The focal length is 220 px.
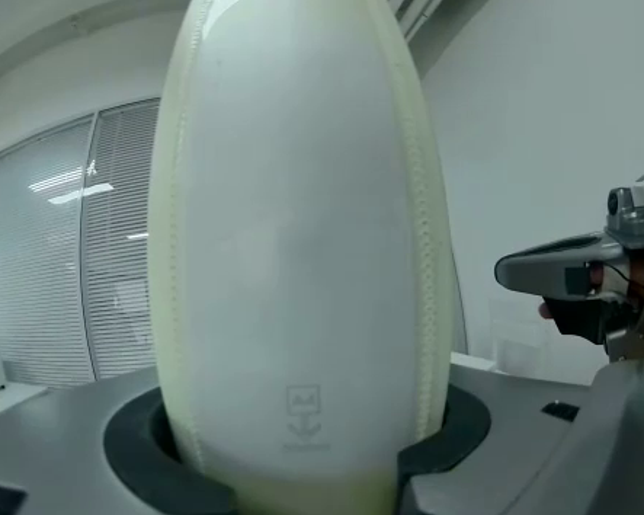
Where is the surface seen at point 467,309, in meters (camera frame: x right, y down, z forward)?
(0.971, 0.346, 1.330)

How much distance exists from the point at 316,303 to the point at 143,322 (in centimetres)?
110.6

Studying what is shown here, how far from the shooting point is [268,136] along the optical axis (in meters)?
0.061

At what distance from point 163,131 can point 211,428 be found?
107 millimetres

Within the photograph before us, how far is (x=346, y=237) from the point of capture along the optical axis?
0.063 m

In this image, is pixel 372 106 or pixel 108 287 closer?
pixel 372 106

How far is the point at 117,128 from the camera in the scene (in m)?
0.832

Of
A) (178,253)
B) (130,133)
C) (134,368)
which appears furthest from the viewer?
(130,133)

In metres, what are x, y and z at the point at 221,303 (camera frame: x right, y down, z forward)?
(-0.029, 0.014, 0.059)

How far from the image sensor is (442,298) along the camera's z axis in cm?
7.0

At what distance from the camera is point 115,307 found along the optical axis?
74.1cm

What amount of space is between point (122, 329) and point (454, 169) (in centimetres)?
205.6

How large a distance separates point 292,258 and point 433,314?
0.050 m

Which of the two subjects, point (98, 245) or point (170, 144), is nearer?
point (170, 144)

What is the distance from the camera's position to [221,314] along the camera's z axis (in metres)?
0.059

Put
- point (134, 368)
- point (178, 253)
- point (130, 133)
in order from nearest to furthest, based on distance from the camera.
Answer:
point (178, 253) < point (134, 368) < point (130, 133)

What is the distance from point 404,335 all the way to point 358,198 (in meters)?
0.045

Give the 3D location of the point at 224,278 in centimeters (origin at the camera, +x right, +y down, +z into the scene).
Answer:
(-2.8, 0.6, 5.9)

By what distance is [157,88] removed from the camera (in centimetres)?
94.0

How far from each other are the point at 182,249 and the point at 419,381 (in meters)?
0.088

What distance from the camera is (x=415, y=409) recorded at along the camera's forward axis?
0.067 meters

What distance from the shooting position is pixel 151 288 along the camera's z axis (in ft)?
0.201
